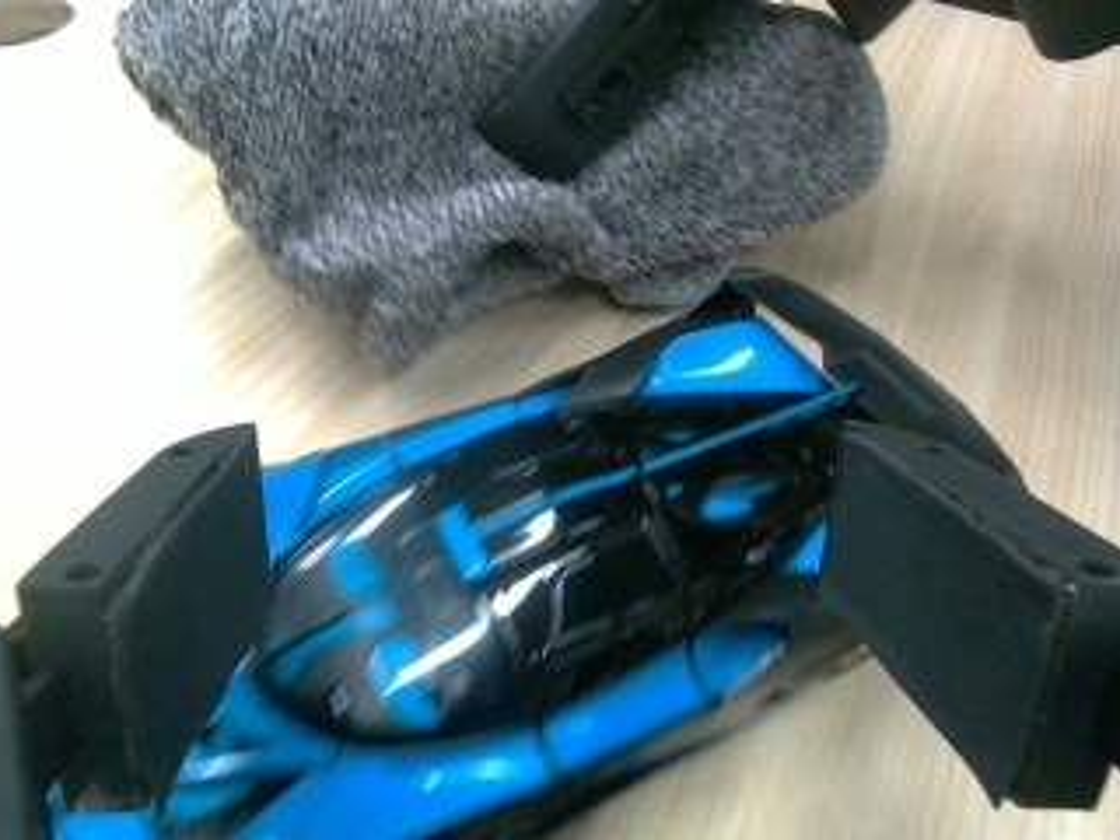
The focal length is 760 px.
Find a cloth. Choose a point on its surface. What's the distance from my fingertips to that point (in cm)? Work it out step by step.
Where the fingertips would meet: pixel (537, 470), depth: about 11.4 cm
Cloth: pixel (327, 96), depth: about 14.5 cm
Forward = object depth - fingertip depth = 14.5 - 11.4 = 3.1 cm
Right of the fingertips: about -3.8 cm
Down from the fingertips: about -7.0 cm
Straight-line distance = sqrt(forward^2 + right^2 + down^2) = sqrt(3.1^2 + (-3.8)^2 + (-7.0)^2) = 8.5 cm
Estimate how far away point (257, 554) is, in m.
0.088
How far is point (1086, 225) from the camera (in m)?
0.226
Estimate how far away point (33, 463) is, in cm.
15.4
